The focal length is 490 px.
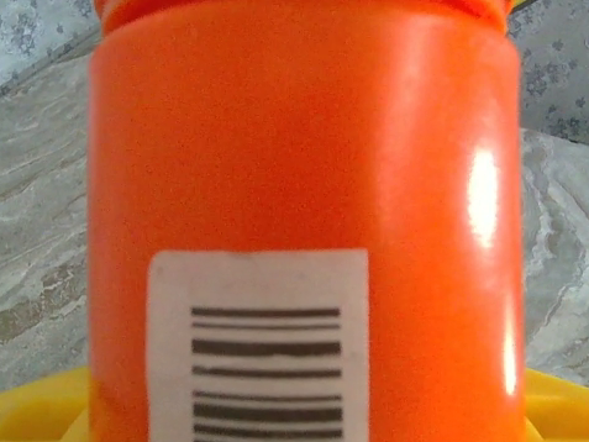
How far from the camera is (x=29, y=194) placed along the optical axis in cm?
44.0

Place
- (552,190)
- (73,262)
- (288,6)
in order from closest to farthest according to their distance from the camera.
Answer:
(288,6)
(73,262)
(552,190)

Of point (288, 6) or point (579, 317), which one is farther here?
point (579, 317)

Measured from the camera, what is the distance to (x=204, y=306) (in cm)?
4.7

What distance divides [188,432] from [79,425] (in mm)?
24

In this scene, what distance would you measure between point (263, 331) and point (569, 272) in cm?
46.9

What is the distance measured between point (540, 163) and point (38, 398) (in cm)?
57.7

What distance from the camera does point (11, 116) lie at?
511mm

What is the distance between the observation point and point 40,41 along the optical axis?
1.936 ft

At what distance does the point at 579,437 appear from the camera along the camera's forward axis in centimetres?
6.7

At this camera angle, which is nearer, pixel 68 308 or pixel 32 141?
pixel 68 308

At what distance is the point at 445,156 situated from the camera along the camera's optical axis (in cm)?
4.7

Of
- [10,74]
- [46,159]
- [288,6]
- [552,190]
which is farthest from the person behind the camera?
[10,74]

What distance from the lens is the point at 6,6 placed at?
0.527 meters

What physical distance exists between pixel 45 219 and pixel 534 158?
1.690 ft

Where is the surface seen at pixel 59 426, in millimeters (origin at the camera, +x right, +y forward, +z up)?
(-34, 71, -29)

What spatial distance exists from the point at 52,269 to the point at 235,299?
391mm

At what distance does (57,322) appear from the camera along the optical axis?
0.358 m

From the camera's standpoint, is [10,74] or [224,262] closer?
[224,262]

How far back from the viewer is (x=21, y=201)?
43.3cm

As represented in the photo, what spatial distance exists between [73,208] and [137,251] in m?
0.425

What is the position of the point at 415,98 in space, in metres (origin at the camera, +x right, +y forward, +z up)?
(0.012, 0.045, 0.012)

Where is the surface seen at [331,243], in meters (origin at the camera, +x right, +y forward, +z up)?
(0.003, 0.046, -0.002)
